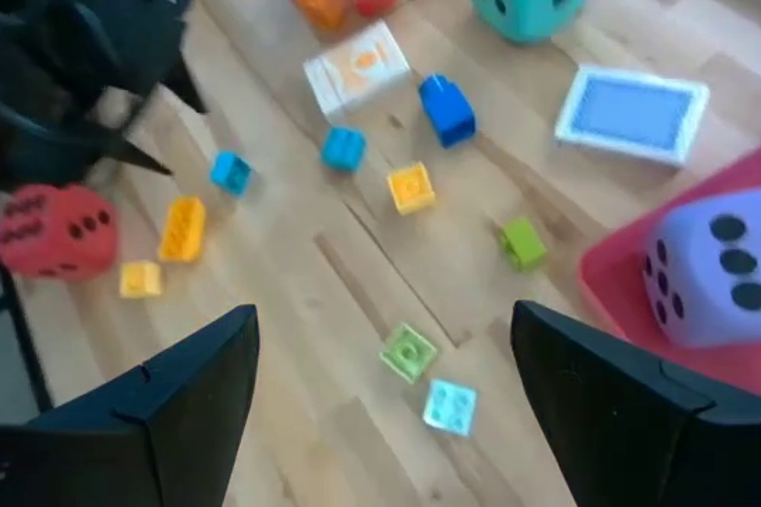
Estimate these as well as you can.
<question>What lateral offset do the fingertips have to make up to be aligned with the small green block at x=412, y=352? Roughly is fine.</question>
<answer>Right 4 cm.</answer>
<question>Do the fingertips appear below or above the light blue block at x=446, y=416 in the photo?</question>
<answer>Above.</answer>
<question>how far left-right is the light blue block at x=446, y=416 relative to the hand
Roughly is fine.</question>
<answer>Right 6 cm.</answer>
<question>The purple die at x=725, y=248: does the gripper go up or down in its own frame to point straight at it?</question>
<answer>Down.</answer>
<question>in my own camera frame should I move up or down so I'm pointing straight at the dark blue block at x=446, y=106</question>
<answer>Up.</answer>
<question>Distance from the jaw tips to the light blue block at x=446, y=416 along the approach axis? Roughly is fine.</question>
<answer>17 cm.</answer>
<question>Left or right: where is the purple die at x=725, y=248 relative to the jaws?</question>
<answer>Right.</answer>
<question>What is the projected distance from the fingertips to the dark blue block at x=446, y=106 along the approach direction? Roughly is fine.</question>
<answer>31 cm.</answer>
